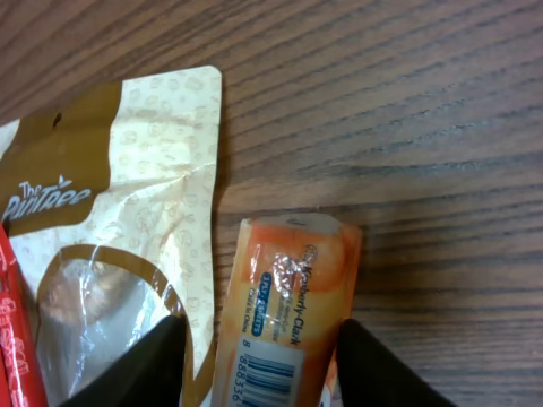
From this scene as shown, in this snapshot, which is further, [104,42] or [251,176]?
[104,42]

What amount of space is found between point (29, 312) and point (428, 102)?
166 mm

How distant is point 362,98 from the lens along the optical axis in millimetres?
131

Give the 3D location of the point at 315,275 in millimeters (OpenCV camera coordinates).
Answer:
(10, 16, 83)

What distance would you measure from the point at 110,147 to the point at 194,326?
0.075m

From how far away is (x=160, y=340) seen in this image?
7.6cm

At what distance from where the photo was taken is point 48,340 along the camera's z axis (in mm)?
138

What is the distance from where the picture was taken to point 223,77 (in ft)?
0.487

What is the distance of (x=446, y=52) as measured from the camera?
123 mm

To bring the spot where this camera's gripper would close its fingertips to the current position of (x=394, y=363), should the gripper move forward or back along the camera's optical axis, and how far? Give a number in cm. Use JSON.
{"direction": "back", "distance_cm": 2.6}

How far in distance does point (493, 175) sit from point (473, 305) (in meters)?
0.042

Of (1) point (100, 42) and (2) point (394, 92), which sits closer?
(2) point (394, 92)

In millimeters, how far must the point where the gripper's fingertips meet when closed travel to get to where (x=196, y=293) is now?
49

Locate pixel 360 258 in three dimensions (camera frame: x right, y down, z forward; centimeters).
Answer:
(3.1, 1.9, 12.9)

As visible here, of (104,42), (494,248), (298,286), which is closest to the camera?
(298,286)

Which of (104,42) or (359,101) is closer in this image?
(359,101)

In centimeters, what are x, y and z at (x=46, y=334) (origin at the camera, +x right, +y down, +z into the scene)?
(-8.6, 5.0, 13.8)

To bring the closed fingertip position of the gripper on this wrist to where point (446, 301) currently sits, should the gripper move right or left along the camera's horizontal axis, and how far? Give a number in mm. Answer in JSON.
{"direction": "right", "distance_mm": 59}

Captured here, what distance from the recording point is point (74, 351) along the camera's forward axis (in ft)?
0.441

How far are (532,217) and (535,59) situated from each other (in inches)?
1.94

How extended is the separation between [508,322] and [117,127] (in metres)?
0.153

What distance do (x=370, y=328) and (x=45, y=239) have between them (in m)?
0.123

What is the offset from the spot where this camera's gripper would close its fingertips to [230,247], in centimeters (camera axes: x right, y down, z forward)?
(-1.4, -1.7, 5.0)

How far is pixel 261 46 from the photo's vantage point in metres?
0.144

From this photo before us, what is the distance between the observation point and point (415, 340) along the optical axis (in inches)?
4.84

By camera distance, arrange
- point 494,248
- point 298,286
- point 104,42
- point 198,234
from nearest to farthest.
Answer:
point 298,286
point 494,248
point 198,234
point 104,42

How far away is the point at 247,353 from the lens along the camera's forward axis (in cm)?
8.4
